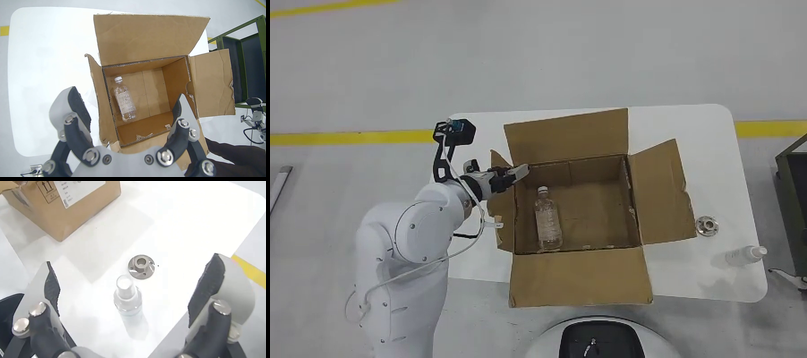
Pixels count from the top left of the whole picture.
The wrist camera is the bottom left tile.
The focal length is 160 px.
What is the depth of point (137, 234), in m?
0.391
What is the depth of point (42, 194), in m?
0.298
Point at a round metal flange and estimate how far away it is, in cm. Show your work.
Location: (141, 267)
Opposite edges: (128, 267), (154, 267)
Apparent span = 154 − 128 = 26 px
True span ≈ 5.6 cm
Distance from the camera = focal length × true span ÷ apparent span = 160 × 5.6 ÷ 26 = 34.5 cm
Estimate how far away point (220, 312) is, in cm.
7.3
